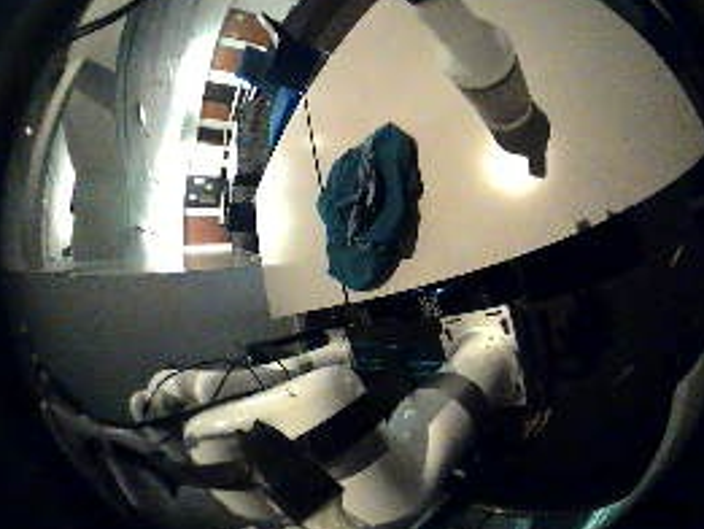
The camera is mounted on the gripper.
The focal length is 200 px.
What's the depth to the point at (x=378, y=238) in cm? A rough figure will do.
33 centimeters
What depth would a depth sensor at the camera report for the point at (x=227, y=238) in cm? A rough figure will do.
498 centimeters
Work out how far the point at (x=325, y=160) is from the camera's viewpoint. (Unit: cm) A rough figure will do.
57 centimeters
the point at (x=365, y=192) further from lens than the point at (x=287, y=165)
no
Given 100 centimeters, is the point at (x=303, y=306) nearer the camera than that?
yes
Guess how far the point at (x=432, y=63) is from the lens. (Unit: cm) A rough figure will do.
25 centimeters
